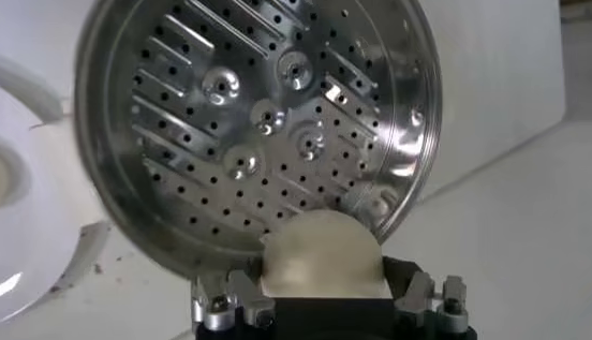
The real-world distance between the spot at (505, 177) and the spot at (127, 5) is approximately 600mm.
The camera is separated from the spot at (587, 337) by 308mm.
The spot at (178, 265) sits 284mm from the camera.
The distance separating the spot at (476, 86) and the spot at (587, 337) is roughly 416mm.
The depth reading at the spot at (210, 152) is 341mm.
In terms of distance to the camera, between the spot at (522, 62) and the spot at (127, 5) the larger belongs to the spot at (522, 62).
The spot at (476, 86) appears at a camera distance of 595mm.
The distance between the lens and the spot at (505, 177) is 590mm.
